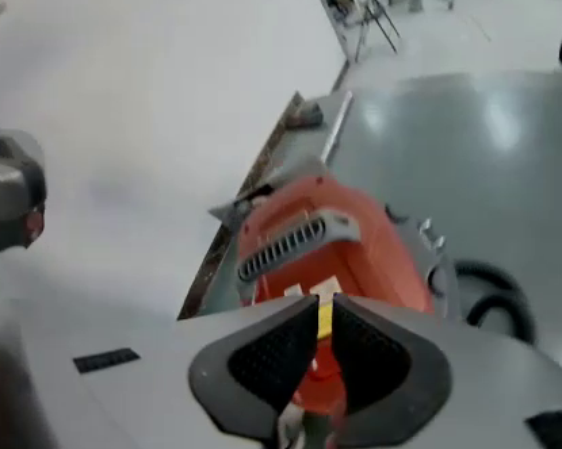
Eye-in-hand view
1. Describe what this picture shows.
A gripper with two dark fingers points toward a red-orange object with a grey slotted part, with a white wall on the left and a shiny floor behind.
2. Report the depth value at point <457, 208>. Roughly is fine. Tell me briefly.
47 cm from the camera.
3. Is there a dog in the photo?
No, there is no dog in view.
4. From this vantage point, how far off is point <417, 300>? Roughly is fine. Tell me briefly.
About 16 cm from the camera.
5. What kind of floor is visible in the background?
A smooth, shiny grey floor.
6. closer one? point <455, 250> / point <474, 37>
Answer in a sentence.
Point <455, 250> is nearer the lens.
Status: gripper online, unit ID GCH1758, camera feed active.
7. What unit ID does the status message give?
The unit ID is GCH1758.
